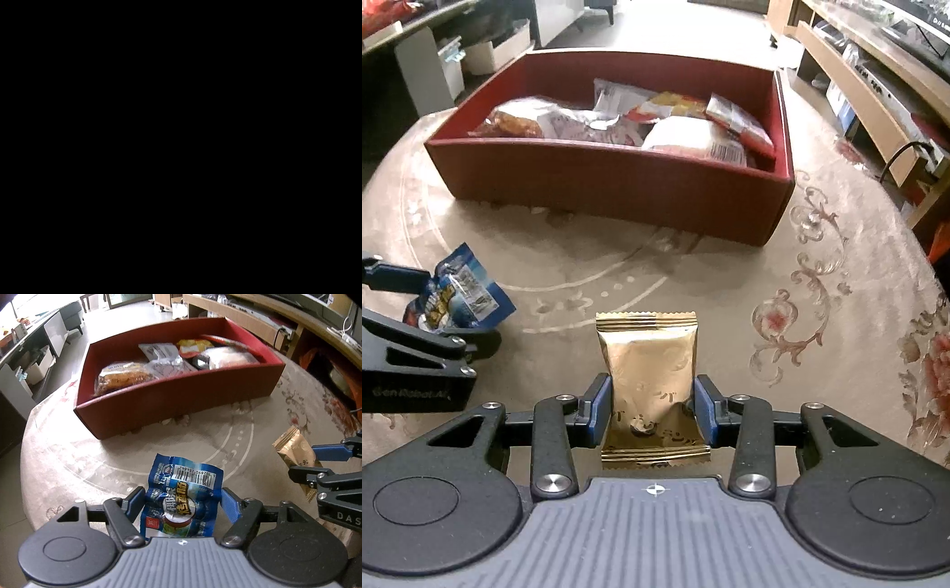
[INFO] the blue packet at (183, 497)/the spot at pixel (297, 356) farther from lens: The spot at pixel (297, 356)
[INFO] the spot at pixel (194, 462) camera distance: 15 centimetres
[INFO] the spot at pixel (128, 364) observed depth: 22 centimetres
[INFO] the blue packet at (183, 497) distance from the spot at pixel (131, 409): 11 centimetres
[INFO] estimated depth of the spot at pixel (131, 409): 18 centimetres
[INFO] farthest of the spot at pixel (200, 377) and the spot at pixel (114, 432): The spot at pixel (114, 432)
